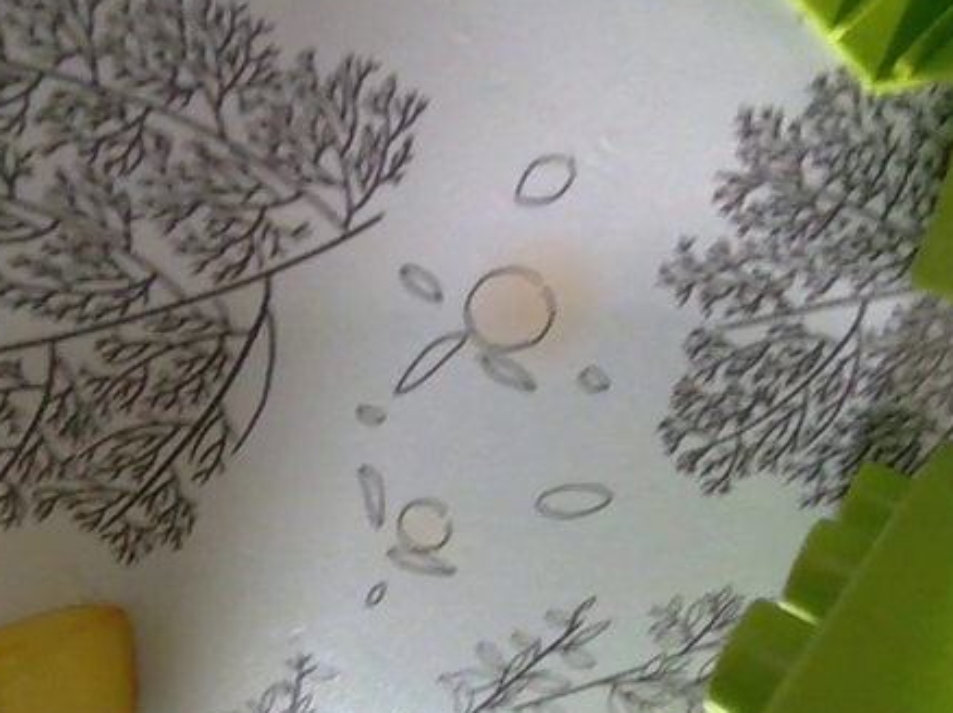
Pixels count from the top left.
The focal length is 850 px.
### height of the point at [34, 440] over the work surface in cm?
0.0 centimeters

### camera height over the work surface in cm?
8.6 centimeters

